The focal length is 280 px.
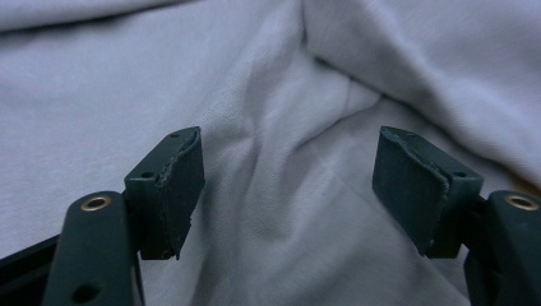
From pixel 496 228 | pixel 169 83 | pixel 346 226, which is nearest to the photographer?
pixel 496 228

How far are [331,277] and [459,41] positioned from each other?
13.4 cm

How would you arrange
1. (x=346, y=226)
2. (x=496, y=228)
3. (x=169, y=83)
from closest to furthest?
(x=496, y=228)
(x=346, y=226)
(x=169, y=83)

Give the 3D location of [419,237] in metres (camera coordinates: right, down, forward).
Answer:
(0.044, 0.025, 0.082)

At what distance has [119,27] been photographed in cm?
16.9

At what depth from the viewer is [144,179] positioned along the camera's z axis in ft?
0.23

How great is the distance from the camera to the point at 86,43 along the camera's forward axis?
0.17 m

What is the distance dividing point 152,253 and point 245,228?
36 millimetres

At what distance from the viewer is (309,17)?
134 millimetres

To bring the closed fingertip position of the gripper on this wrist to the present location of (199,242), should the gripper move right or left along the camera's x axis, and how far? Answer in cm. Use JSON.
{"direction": "left", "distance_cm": 3.1}

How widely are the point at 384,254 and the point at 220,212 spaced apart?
0.06 metres

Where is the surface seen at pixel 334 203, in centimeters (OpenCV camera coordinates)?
(2.5, 2.0, 10.8)

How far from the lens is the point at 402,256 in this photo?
99mm

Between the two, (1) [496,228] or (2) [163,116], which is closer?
(1) [496,228]

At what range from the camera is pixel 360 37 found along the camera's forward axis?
12.9 centimetres

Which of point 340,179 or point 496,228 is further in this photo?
point 340,179

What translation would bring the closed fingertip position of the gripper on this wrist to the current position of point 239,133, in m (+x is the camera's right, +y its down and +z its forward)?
(-0.018, -0.004, 0.010)

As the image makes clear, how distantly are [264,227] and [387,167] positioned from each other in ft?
0.16

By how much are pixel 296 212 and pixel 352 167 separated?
32mm

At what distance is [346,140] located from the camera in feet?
0.41

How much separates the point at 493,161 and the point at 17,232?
8.18 inches

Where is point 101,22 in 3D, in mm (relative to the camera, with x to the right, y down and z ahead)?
(-106, -82, 171)

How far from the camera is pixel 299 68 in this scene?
141mm

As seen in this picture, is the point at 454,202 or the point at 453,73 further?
the point at 453,73

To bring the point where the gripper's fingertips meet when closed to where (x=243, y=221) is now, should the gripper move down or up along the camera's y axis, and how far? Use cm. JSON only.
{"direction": "down", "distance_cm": 3.0}

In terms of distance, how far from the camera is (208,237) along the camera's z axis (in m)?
0.10

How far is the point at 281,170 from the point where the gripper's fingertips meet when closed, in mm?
12
